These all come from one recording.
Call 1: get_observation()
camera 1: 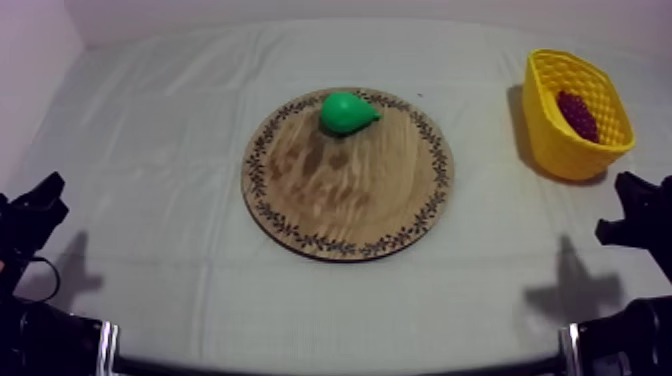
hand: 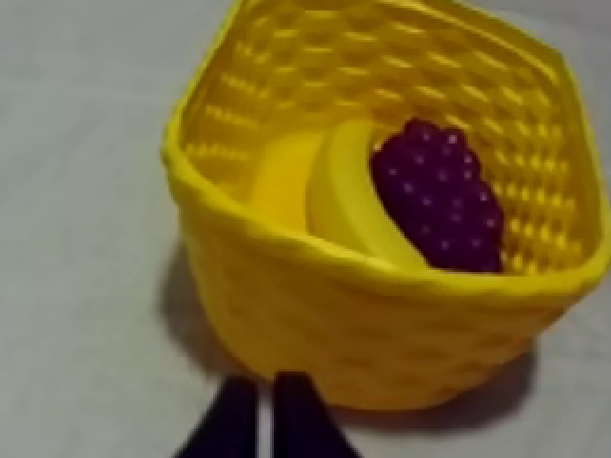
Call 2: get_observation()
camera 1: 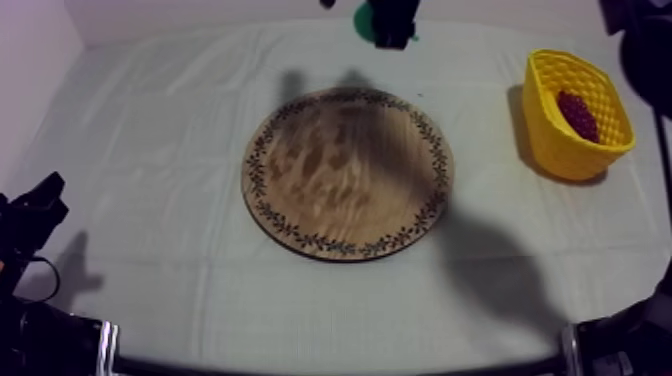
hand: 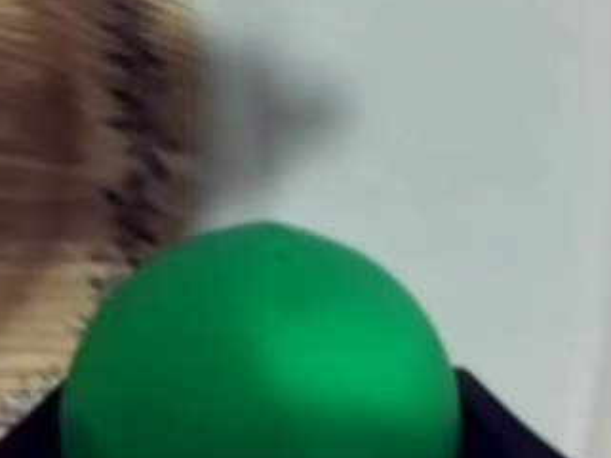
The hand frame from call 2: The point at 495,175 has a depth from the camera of 34 centimetres.
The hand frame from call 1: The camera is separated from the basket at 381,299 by 24 centimetres.
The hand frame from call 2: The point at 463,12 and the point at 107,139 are 17 centimetres apart.
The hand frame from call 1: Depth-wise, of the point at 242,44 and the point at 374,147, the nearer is the point at 242,44.
